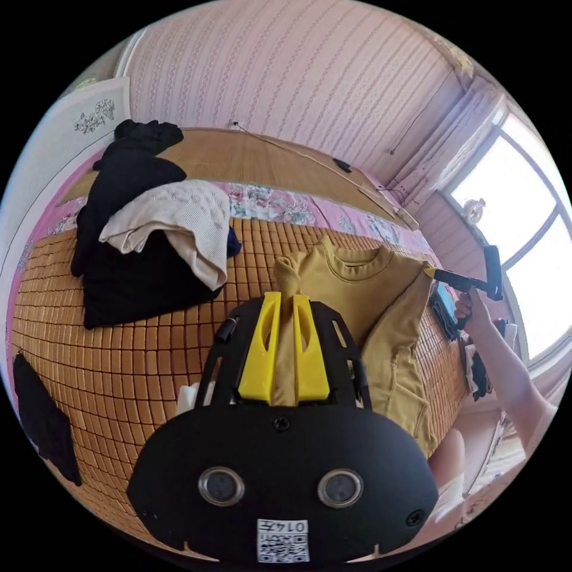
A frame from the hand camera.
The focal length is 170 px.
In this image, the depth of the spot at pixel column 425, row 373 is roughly 15.7 in.
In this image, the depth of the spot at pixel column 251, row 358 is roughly 2.9 in.
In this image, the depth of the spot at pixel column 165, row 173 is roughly 9.9 in.
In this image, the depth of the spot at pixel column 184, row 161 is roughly 19.1 in.
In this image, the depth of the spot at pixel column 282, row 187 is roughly 22.8 in.
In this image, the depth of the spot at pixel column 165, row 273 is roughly 9.2 in.
